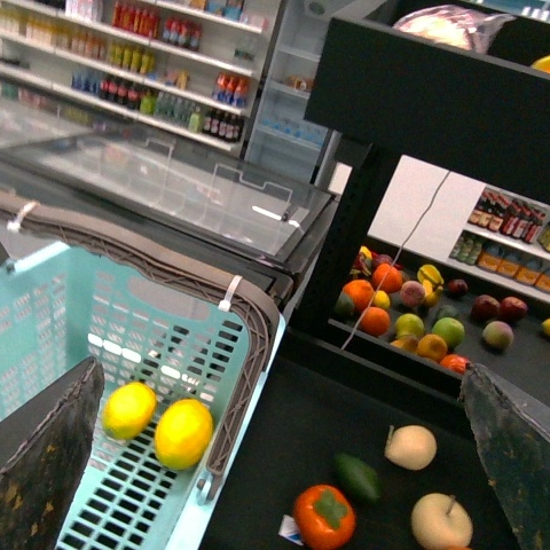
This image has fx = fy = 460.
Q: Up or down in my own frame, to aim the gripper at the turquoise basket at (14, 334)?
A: down
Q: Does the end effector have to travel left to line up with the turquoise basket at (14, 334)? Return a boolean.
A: true
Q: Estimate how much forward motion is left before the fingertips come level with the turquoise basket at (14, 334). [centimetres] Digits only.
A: 30.3
